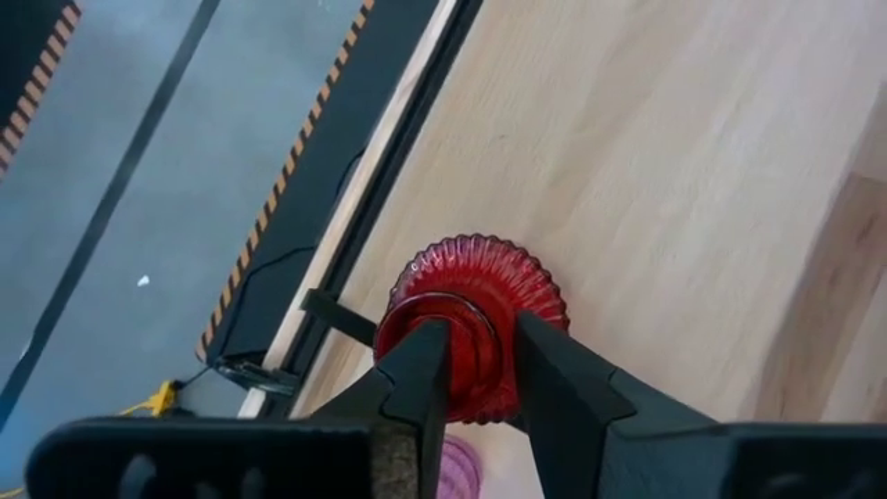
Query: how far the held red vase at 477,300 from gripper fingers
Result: about 8mm
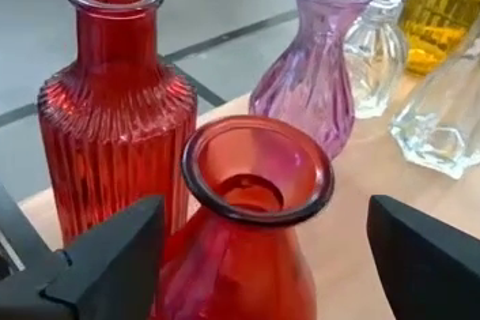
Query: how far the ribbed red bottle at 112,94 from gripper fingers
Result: about 73mm
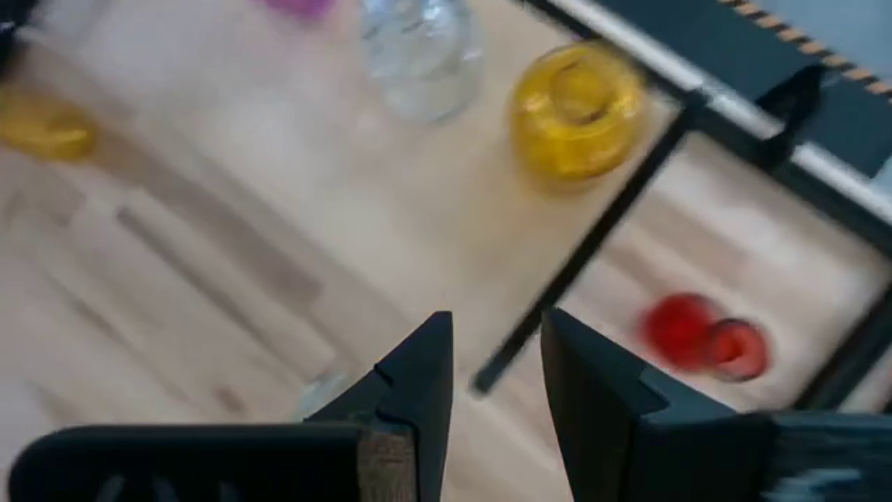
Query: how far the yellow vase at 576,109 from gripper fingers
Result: about 130mm
